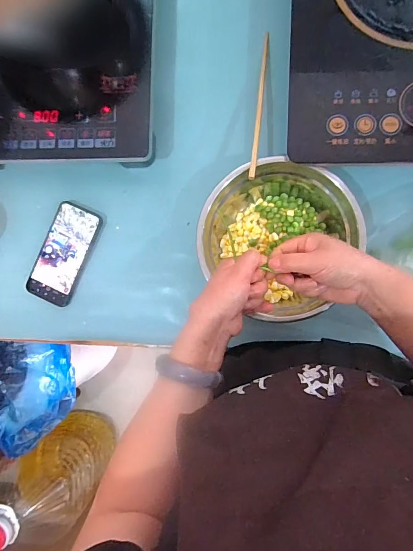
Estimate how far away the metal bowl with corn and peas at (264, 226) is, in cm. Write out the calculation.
Edges: (196, 238), (366, 238)
True span across the line of sight ≈ 23.9 cm
Span in the image = 366 - 196 = 170 px
Focal length ≈ 350 px
Depth = focal length · true span / span in the image = 350 · 23.9 / 170 = 49.2 cm
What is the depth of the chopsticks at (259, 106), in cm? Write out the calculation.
Edges: (268, 33), (251, 179)
True span across the line of sight ≈ 20.6 cm
Span in the image = √((268 - 251)² + (179 - 33)²) = 147 px
Depth = focal length · true span / span in the image = 350 · 20.6 / 147 = 49.0 cm
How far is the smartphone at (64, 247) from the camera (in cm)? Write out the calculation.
Edges: (84, 207), (44, 300)
True span across the line of sight ≈ 15.8 cm
Span in the image = √((84 - 44)² + (300 - 207)²) = 101 px
Depth = focal length · true span / span in the image = 350 · 15.8 / 101 = 54.8 cm
